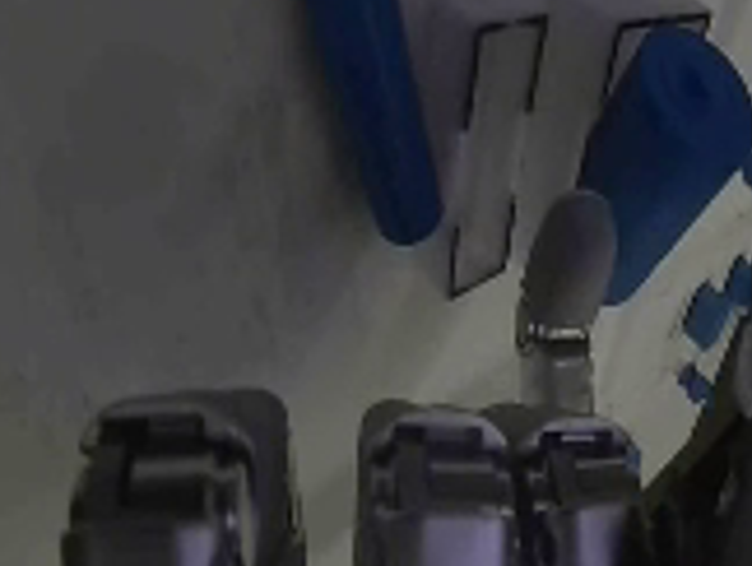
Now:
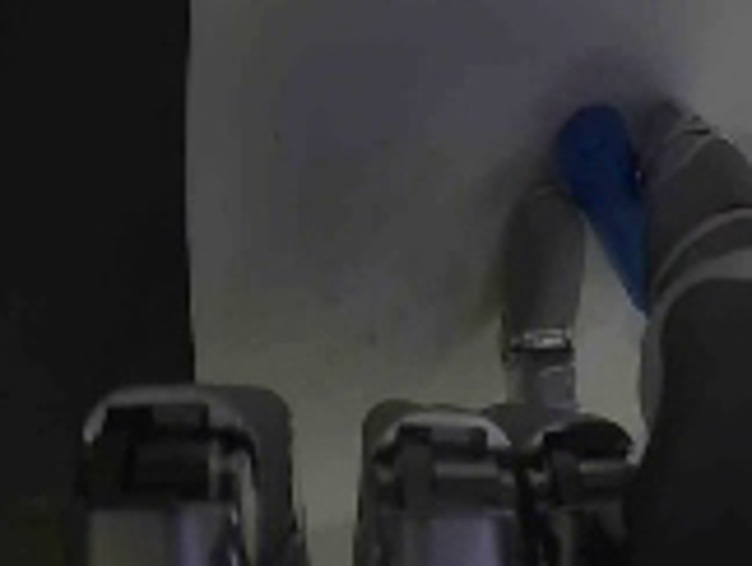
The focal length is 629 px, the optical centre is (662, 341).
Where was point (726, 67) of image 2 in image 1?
out of view
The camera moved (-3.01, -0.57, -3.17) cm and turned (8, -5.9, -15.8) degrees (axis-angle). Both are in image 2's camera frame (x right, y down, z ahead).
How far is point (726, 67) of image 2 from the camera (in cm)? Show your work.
In image 1: out of view, so can't triangulate
Depth: about 14.1 cm
